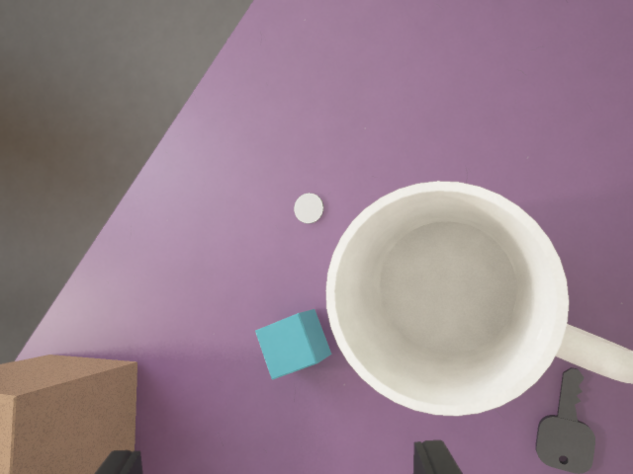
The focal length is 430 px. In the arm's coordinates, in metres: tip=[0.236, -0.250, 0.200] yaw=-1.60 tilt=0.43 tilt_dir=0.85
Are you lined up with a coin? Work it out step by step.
Coin: at (309, 208)
Where the gripper would land: (361, 375)
Offset right in the picture ≈ -0.028 m
Offset up in the picture ≈ 0.095 m
Picture right, in the arm's axes = (cos(yaw), sin(yaw)) = (cos(-1.60), sin(-1.60)) = (-0.029, -1.000)
Picture up, in the arm's axes = (-sin(yaw), cos(yaw)) = (1.000, -0.029)
Move = offset right × picture right + offset up × picture up = -0.028 × (-0.029, -1.000) + 0.095 × (1.000, -0.029) = (0.096, 0.025) m
Goal = tip + move = (0.236, -0.250) + (0.096, 0.025) = (0.332, -0.225) m
Distance to move = √(0.096² + 0.025²) = 0.099 m
Lined up (within 0.02 m)? 0.099 ≥ 0.02, so no
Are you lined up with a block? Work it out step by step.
Block: at (293, 344)
Where the gripper would land: (361, 375)
Offset right in the picture ≈ -0.030 m
Offset up in the picture ≈ 0.021 m
Picture right, in the arm's axes = (cos(yaw), sin(yaw)) = (cos(-1.60), sin(-1.60)) = (-0.029, -1.000)
Picture up, in the arm's axes = (-sin(yaw), cos(yaw)) = (1.000, -0.029)
Move = offset right × picture right + offset up × picture up = -0.030 × (-0.029, -1.000) + 0.021 × (1.000, -0.029) = (0.022, 0.029) m
Goal = tip + move = (0.236, -0.250) + (0.022, 0.029) = (0.258, -0.221) m
Distance to move = √(0.022² + 0.029²) = 0.036 m
Lined up (within 0.02 m)? 0.036 ≥ 0.02, so no
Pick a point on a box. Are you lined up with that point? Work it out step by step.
Box: at (65, 413)
Where the gripper would land: (361, 375)
Offset right in the picture ≈ -0.152 m
Offset up in the picture ≈ -0.015 m
Picture right, in the arm's axes = (cos(yaw), sin(yaw)) = (cos(-1.60), sin(-1.60)) = (-0.029, -1.000)
Picture up, in the arm's axes = (-sin(yaw), cos(yaw)) = (1.000, -0.029)
Move = offset right × picture right + offset up × picture up = -0.152 × (-0.029, -1.000) + (-0.015) × (1.000, -0.029) = (-0.011, 0.152) m
Goal = tip + move = (0.236, -0.250) + (-0.011, 0.152) = (0.225, -0.098) m
Distance to move = √((-0.011)² + 0.152²) = 0.152 m
Lined up (within 0.02 m)? 0.152 ≥ 0.02, so no
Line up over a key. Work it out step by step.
Key: at (566, 431)
Where the gripper would land: (361, 375)
Offset right in the picture ≈ 0.098 m
Offset up in the picture ≈ -0.019 m
Picture right, in the arm's axes = (cos(yaw), sin(yaw)) = (cos(-1.60), sin(-1.60)) = (-0.029, -1.000)
Picture up, in the arm's axes = (-sin(yaw), cos(yaw)) = (1.000, -0.029)
Move = offset right × picture right + offset up × picture up = 0.098 × (-0.029, -1.000) + (-0.019) × (1.000, -0.029) = (-0.022, -0.097) m
Goal = tip + move = (0.236, -0.250) + (-0.022, -0.097) = (0.214, -0.347) m
Distance to move = √((-0.022)² + (-0.097)²) = 0.099 m
Lined up to begin with (within 0.02 m)? 0.099 ≥ 0.02, so no
